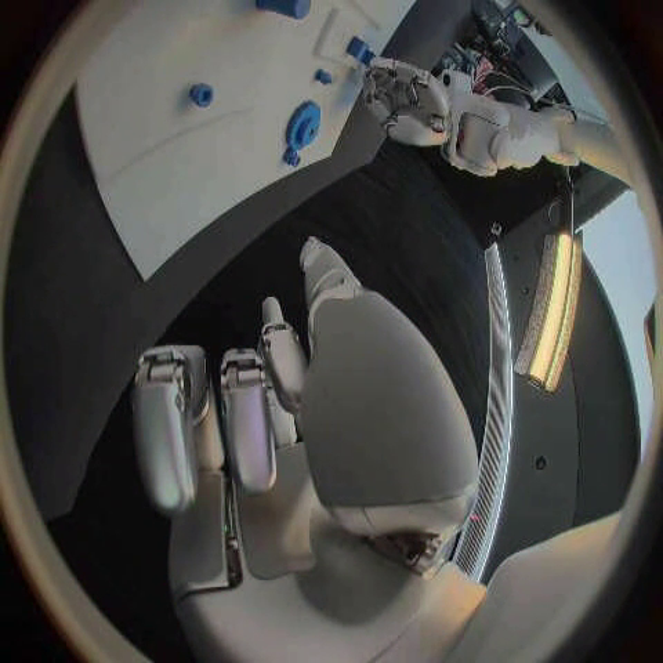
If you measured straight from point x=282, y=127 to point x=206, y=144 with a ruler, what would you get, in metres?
0.108 m

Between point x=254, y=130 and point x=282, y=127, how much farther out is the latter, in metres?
0.028 m

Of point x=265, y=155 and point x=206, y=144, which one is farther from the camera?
Point x=265, y=155

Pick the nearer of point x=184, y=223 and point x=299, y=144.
Point x=184, y=223

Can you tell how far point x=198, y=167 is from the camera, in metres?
0.124 m

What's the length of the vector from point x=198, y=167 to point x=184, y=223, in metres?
0.053 m

